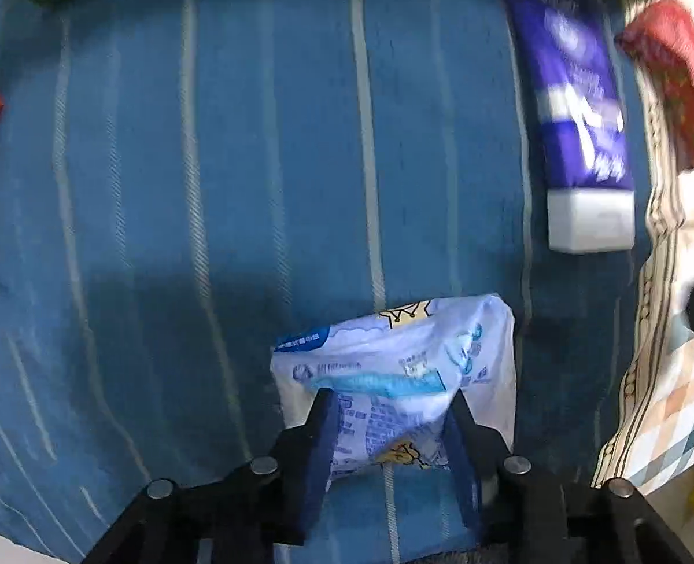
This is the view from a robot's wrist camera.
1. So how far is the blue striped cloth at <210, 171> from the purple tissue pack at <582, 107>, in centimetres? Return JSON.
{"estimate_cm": 13.7}
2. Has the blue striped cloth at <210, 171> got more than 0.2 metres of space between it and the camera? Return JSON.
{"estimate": false}
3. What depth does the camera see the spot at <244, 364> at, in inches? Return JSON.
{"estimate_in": 4.6}
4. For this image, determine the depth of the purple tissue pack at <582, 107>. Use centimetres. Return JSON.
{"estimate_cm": 10.3}
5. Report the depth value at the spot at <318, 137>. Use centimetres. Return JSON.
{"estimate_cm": 10.4}
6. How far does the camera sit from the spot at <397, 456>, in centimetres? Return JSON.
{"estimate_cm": 10.6}
